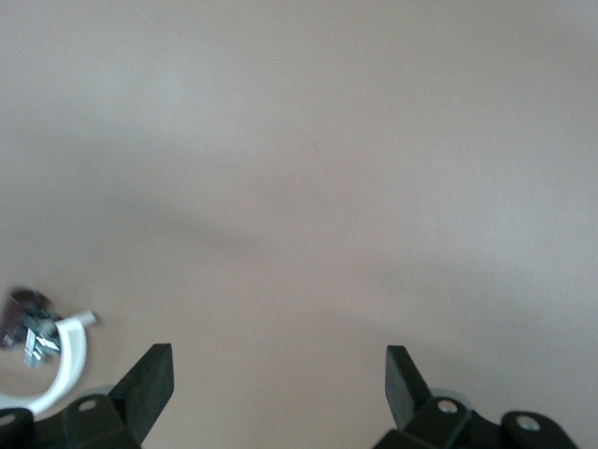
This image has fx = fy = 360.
The image puts the white curved clip at a depth of 38.5 centimetres.
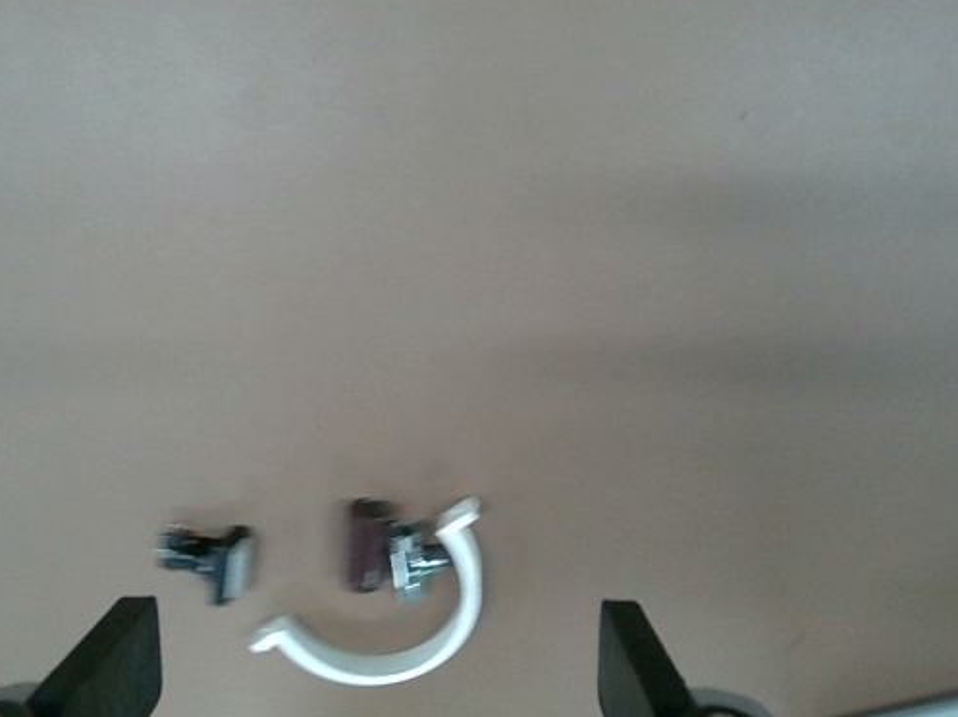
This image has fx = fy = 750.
The image puts the white curved clip at a depth of 56.6 centimetres.
